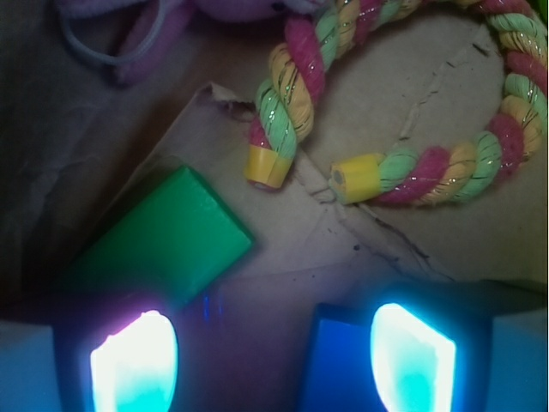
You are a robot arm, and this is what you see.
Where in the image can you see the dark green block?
(168, 240)
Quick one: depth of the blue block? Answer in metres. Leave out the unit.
0.084
